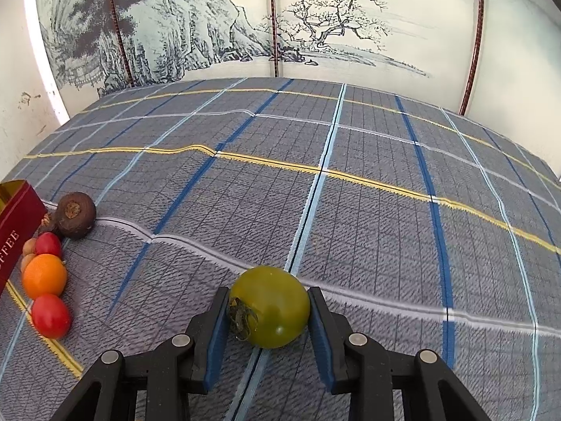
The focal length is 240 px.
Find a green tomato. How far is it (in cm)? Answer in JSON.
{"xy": [270, 311], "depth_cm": 9.4}
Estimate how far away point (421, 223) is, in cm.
16.2
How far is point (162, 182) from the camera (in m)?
0.21
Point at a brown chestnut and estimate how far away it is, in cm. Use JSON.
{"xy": [75, 210], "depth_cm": 15.9}
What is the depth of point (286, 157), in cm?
22.2
